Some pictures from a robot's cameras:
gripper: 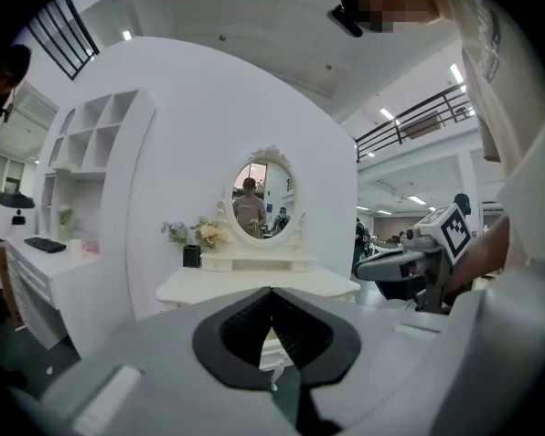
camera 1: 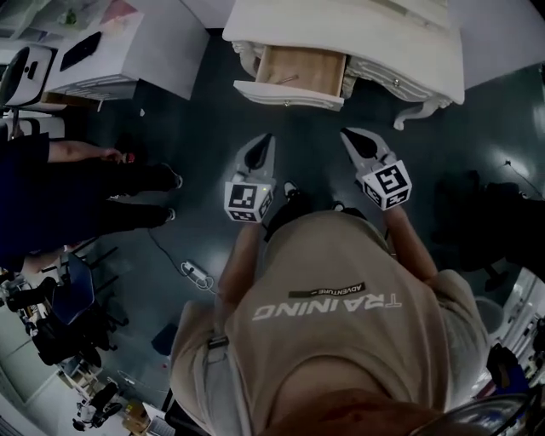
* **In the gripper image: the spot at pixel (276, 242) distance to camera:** 0.97 m
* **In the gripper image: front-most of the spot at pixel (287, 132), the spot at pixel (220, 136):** the spot at pixel (220, 136)
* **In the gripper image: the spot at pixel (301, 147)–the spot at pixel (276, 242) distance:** 0.82 m
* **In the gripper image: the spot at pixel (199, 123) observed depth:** 0.86 m
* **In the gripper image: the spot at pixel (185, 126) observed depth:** 0.83 m
